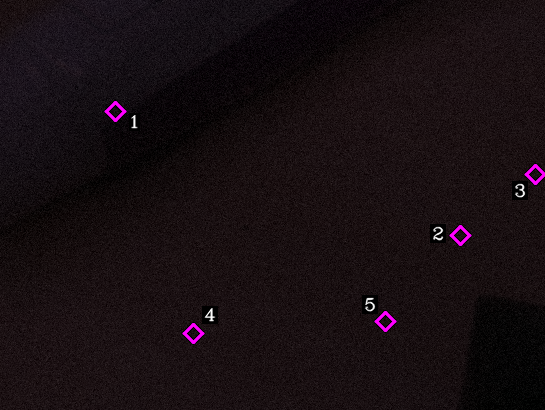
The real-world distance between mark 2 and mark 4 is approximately 5 cm.
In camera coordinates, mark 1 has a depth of 14 cm.
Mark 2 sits 16 cm from the camera.
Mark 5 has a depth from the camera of 15 cm.
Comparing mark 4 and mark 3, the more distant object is mark 3.
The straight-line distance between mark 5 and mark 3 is 5 cm.
